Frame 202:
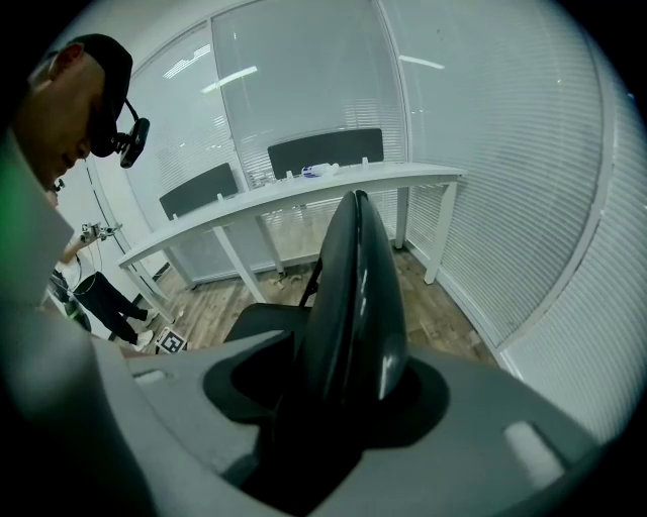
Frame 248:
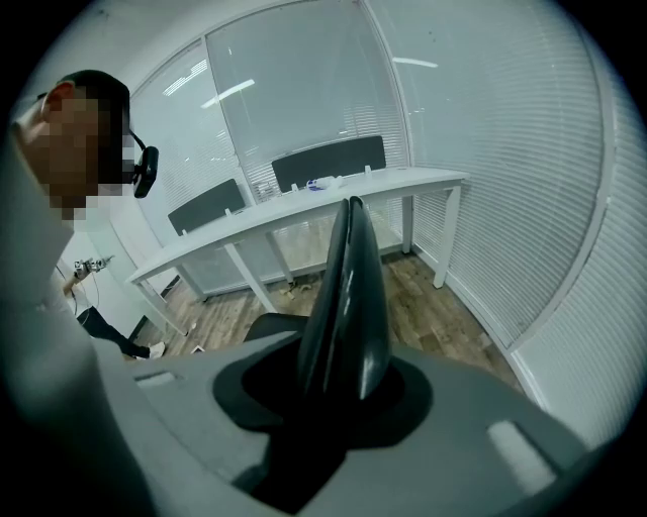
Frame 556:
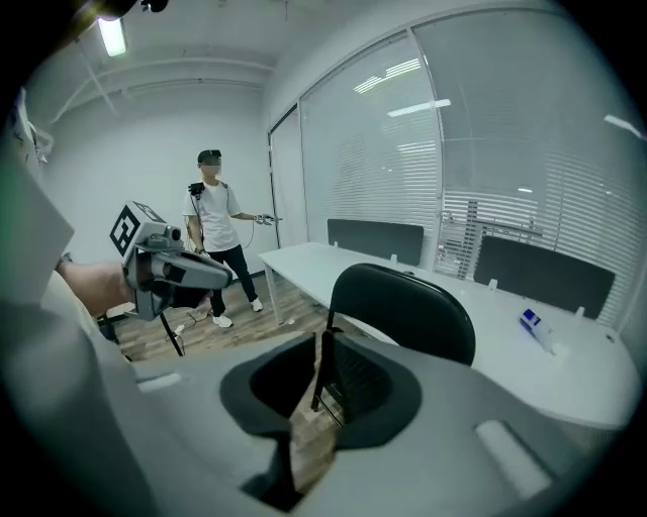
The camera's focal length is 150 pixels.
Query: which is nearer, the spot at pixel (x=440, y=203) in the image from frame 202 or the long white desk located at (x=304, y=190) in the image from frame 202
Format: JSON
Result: {"estimate": "long white desk located at (x=304, y=190) in the image from frame 202"}
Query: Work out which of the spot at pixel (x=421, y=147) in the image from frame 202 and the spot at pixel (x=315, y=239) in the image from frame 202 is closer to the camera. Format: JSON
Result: {"estimate": "spot at pixel (x=421, y=147) in the image from frame 202"}
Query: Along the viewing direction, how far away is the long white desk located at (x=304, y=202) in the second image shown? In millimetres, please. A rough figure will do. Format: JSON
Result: {"estimate_mm": 607}
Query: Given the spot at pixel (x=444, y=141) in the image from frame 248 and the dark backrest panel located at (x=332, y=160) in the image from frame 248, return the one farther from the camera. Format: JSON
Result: {"estimate": "dark backrest panel located at (x=332, y=160) in the image from frame 248"}
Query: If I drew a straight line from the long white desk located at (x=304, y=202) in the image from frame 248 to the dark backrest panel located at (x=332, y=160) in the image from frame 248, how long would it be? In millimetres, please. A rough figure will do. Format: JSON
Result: {"estimate_mm": 561}
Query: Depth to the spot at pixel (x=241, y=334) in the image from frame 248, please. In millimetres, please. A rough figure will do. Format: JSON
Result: {"estimate_mm": 1022}
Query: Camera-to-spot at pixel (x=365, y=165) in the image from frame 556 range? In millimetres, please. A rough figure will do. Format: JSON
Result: {"estimate_mm": 919}
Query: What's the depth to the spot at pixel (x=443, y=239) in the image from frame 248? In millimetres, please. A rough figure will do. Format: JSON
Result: {"estimate_mm": 756}
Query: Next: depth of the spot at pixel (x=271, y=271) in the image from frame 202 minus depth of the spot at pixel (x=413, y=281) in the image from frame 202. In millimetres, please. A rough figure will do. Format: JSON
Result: {"estimate_mm": 415}
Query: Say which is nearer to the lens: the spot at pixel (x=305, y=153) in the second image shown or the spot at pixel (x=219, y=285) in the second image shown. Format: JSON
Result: {"estimate": "spot at pixel (x=305, y=153) in the second image shown"}
